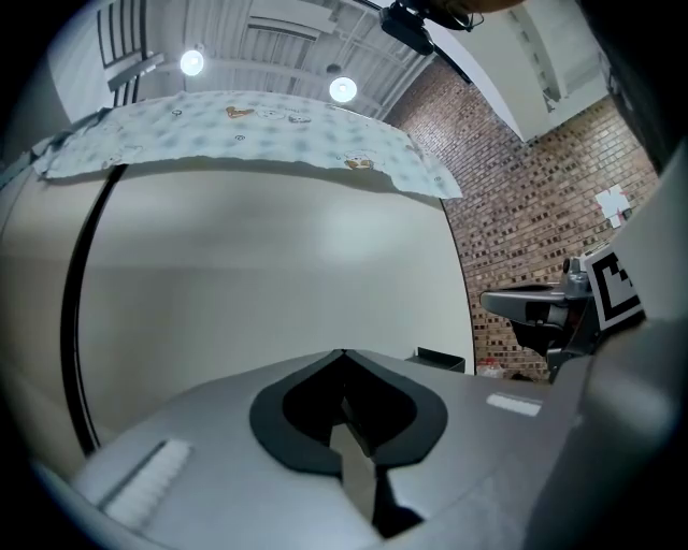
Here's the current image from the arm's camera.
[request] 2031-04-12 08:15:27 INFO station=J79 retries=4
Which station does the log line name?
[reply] Station J79
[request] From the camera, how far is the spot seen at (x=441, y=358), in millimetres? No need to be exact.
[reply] 226
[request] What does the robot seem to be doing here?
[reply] Working near a cloth-draped panel
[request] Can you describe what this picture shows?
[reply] A wide-angle view from a robot's gripper shows a pale panel with a patterned blue and white cloth over its top edge, with a brick wall and ceiling lights behind.
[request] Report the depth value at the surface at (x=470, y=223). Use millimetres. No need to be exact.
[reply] 1848
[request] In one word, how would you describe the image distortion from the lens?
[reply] Fisheye
